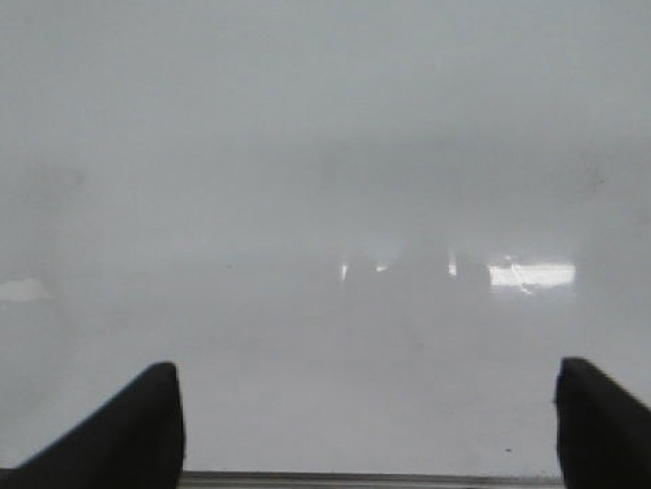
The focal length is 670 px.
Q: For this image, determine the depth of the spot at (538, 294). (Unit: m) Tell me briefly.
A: The spot at (538, 294) has a depth from the camera of 0.287 m.
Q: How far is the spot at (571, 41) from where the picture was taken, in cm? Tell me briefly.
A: The spot at (571, 41) lies at roughly 28.0 cm from the camera.
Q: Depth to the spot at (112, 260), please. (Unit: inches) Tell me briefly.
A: The camera sees the spot at (112, 260) at a depth of 12.4 in.
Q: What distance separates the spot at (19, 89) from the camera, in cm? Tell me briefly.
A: The spot at (19, 89) sits 31.6 cm from the camera.
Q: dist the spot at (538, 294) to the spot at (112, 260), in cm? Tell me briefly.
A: The spot at (112, 260) lies at a distance from the spot at (538, 294) of about 19.2 cm.
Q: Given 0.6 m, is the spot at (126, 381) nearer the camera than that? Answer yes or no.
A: yes
